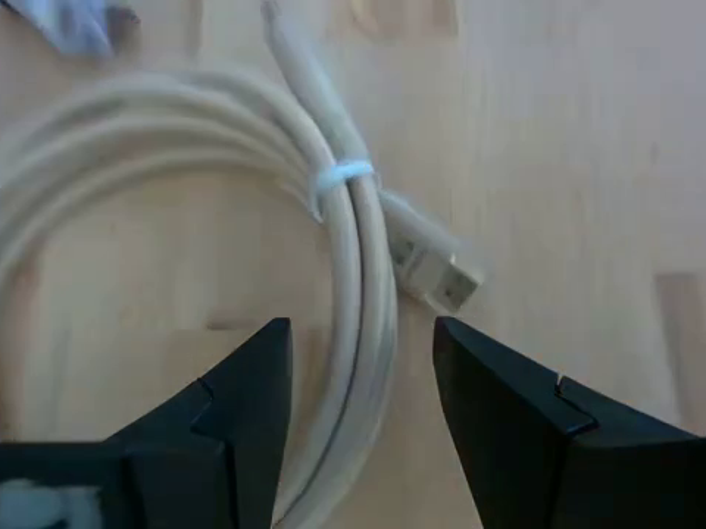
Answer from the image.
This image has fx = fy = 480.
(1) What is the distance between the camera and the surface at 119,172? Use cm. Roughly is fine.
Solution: 14cm.
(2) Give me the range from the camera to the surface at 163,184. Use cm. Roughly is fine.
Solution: 14cm.
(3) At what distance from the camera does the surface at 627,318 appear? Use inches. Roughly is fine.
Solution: 5in.
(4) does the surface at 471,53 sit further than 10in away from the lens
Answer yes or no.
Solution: No.
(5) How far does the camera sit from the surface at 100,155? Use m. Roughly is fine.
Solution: 0.13m.
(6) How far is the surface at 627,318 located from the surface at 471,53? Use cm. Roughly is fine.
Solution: 9cm.
